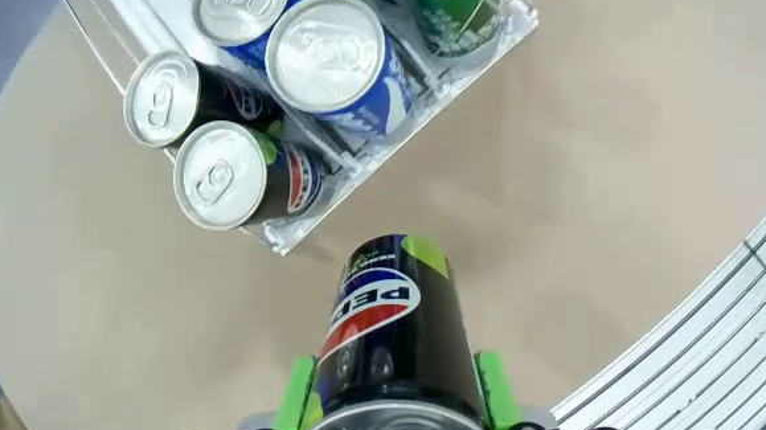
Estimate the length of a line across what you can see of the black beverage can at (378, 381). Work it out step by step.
Physical span ≈ 4.2 cm
Opposite edges: (314, 381), (476, 381)
Span in the image = 476 - 314 = 162 px
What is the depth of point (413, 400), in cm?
10.1
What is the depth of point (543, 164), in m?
0.32
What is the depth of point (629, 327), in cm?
31.5
